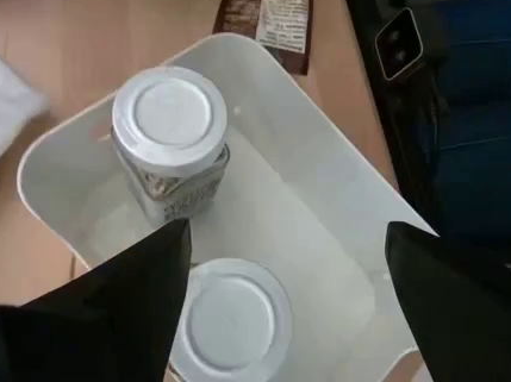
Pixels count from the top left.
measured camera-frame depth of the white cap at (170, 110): 15.3 cm.
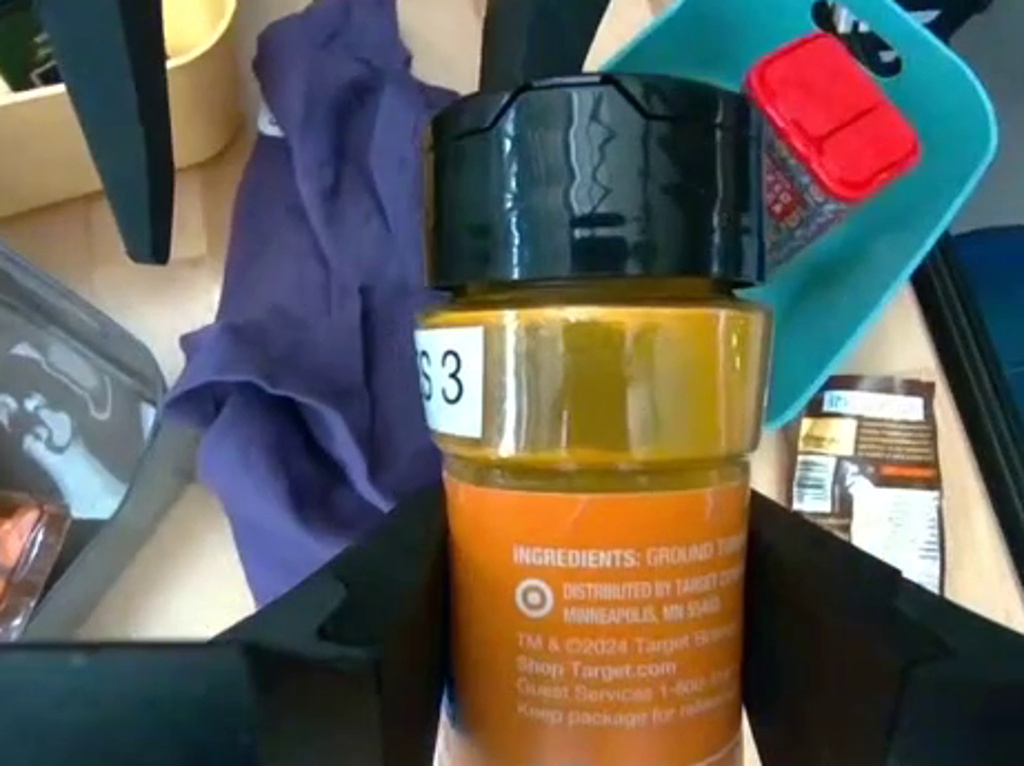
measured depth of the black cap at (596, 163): 7.5 cm.
